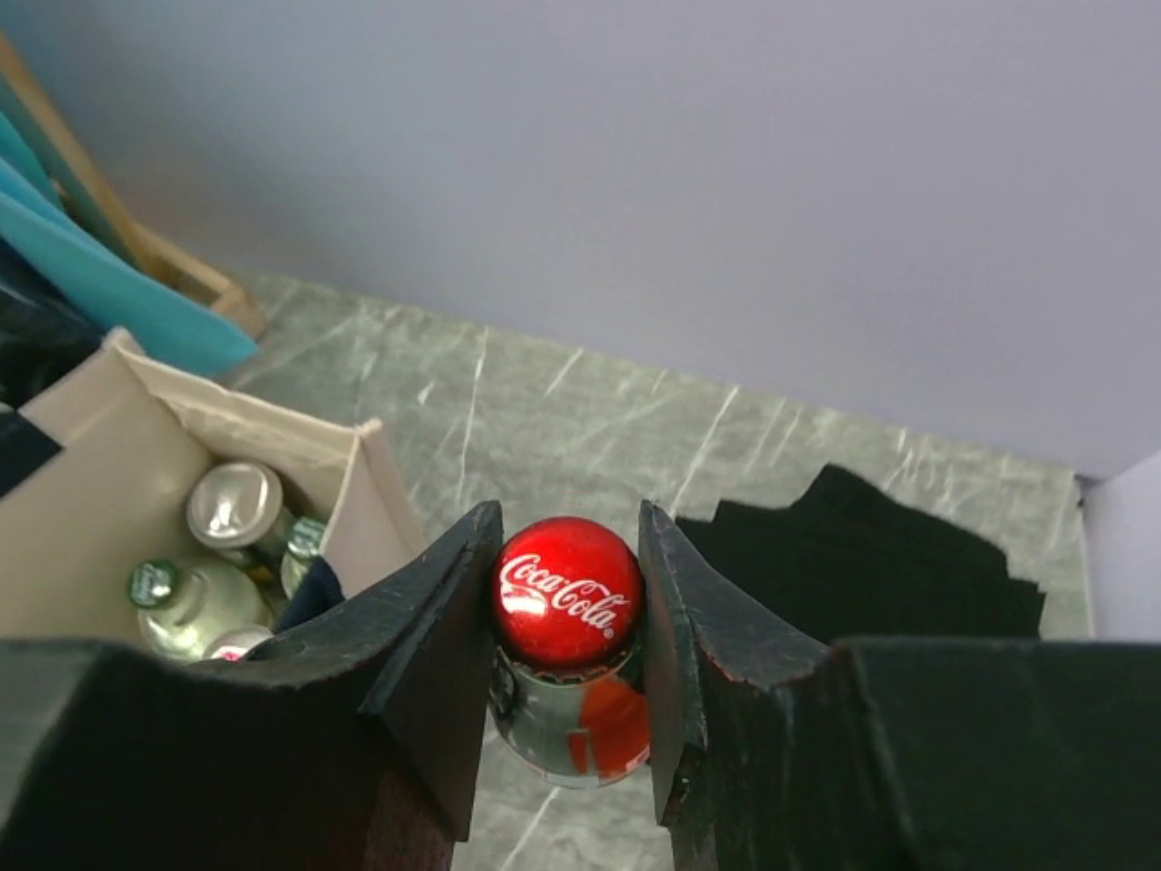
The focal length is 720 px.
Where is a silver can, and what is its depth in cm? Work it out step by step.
Position in the image: (236, 508)
Endpoints: (220, 554), (274, 472)
Apparent size = sqrt((274 - 220)^2 + (554 - 472)^2) = 98 px
Physical size ≈ 5.6 cm
Distance = focal length * physical size / apparent size = 720 * 5.6 / 98 = 41.1 cm
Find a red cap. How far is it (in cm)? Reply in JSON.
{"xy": [566, 576], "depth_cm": 10.3}
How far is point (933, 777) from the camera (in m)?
0.030
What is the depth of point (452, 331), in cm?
67.4
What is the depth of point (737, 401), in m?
0.665
